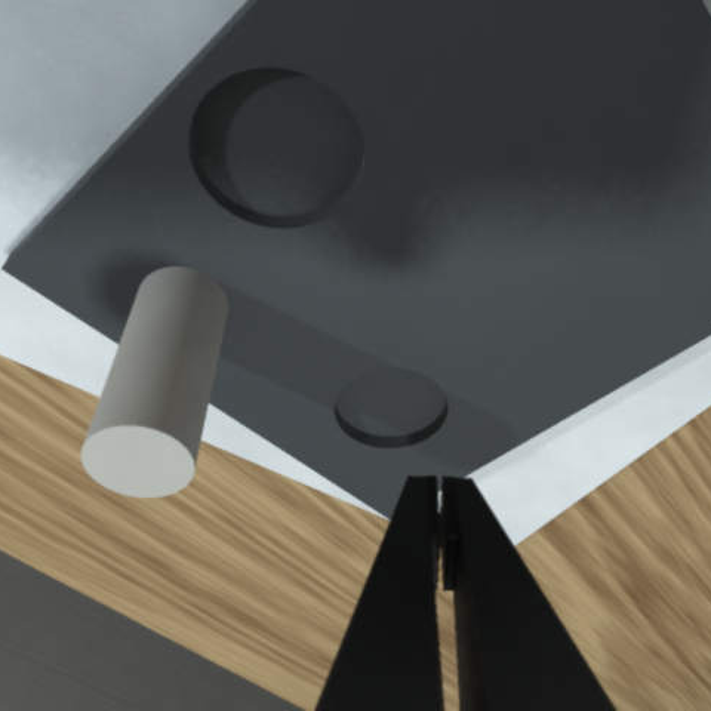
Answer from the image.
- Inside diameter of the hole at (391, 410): 3.9 centimetres
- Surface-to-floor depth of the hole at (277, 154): 0.6 centimetres
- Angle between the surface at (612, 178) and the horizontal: 0 degrees
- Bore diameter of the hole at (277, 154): 4.5 centimetres
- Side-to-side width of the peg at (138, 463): 2.6 centimetres
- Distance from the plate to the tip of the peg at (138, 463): 6.2 centimetres
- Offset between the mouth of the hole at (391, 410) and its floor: 0.6 centimetres
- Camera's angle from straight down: 42 degrees
